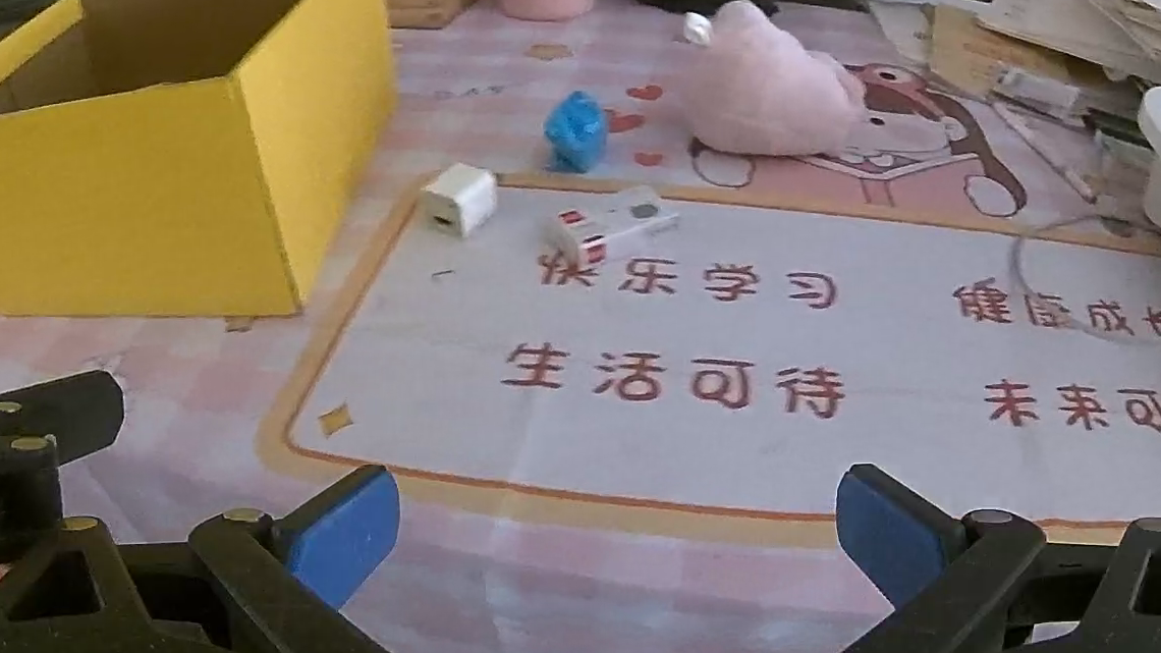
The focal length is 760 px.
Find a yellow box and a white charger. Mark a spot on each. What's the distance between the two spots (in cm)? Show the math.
Yellow box: at (133, 157), depth ~ 26.2 cm
White charger: at (461, 200), depth ~ 35.1 cm
Difference in the image plane ~ 12.4 cm
Depth difference = 35.1 - 26.2 = 8.9 cm
Total distance = sqrt(difference in the image plane**2 + depth difference**2) = sqrt(12.4**2 + 8.9**2) = 15.3 cm
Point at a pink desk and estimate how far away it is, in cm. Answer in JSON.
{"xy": [643, 595], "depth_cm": 22.7}
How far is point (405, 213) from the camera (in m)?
0.384
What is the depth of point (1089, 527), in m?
0.235
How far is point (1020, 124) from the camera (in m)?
0.470
